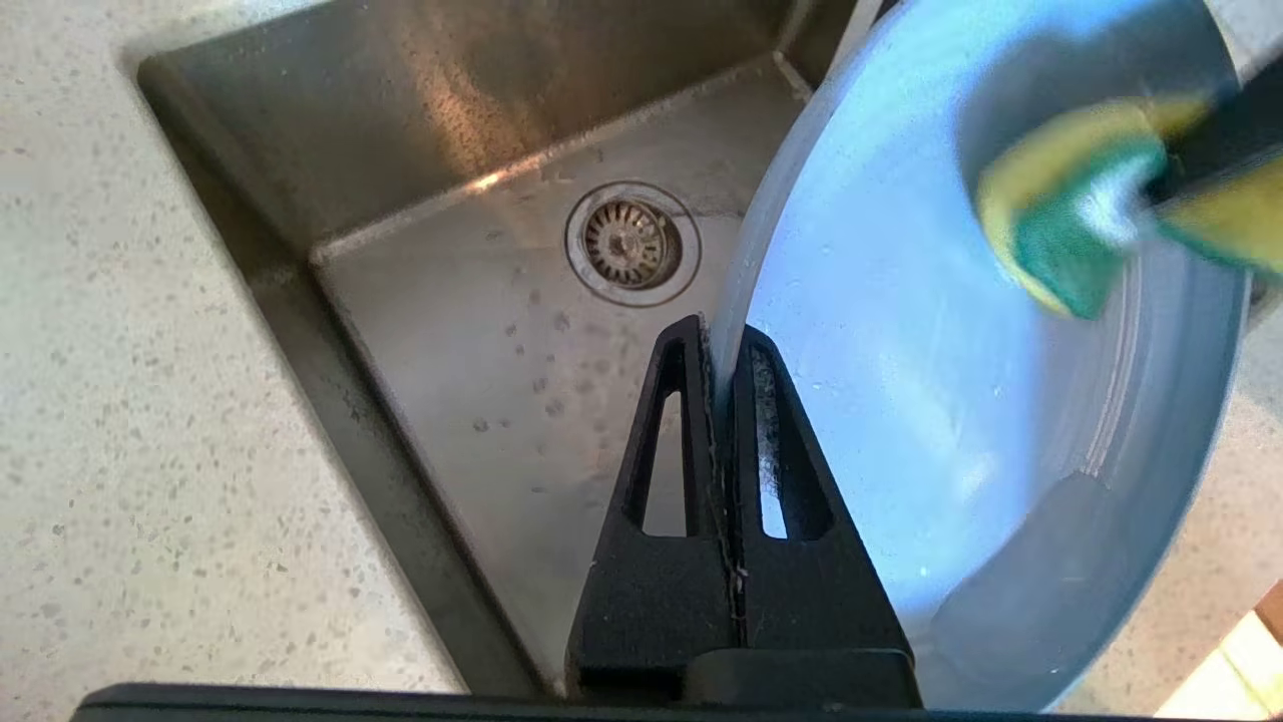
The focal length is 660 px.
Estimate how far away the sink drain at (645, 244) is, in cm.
55.6
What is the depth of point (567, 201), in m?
0.54
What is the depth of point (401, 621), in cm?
24.1
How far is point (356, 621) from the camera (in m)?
0.24
